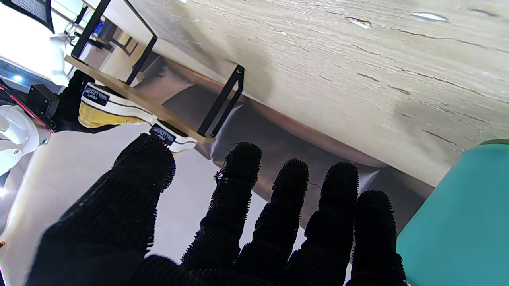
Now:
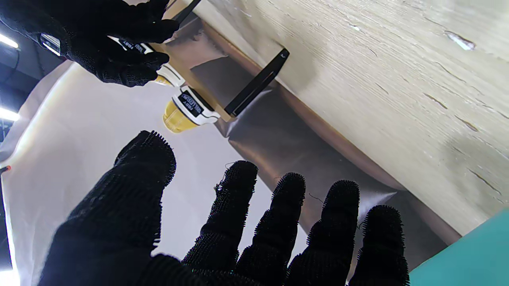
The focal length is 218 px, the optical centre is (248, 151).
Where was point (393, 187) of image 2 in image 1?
[375, 166]
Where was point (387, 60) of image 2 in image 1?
[317, 53]
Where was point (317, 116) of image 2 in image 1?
[290, 118]
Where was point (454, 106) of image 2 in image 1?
[383, 77]
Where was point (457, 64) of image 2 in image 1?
[367, 42]
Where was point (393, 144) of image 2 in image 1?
[357, 126]
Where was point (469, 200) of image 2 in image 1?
[437, 158]
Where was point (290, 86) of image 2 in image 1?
[257, 97]
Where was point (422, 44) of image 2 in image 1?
[335, 33]
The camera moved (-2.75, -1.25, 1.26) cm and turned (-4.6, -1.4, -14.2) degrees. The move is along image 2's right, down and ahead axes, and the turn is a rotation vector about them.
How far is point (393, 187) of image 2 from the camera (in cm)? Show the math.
Match in image 1: (375, 166)
Lens distortion: small
Without the rotation = (375, 166) rotated by (4.6, 1.4, 14.2) degrees = (376, 180)
Parallax in x = 376 - 393 = -17 px
Pixels from centre = 376 - 248 = 128 px
Depth = (focal length × move right - pixels from centre × move ahead) / parallax = (218 × (-2.75) - 128 × 1.26) / (-17) = (-599.5 - 161.28) / (-17) = -760.78 / (-17) = 44.8 cm
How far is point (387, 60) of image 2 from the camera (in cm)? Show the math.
Match in image 1: (317, 53)
Lens distortion: small
Without the rotation = (317, 53) rotated by (4.6, 1.4, 14.2) degrees = (351, 52)
Parallax in x = 351 - 387 = -36 px
Pixels from centre = 351 - 248 = 103 px
Depth = (focal length × move right - pixels from centre × move ahead) / parallax = (218 × (-2.75) - 103 × 1.26) / (-36) = (-599.5 - 129.78) / (-36) = -729.28 / (-36) = 20.3 cm
